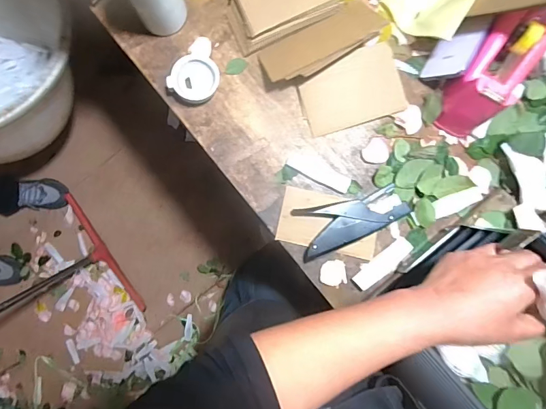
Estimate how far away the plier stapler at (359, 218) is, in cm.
54.0
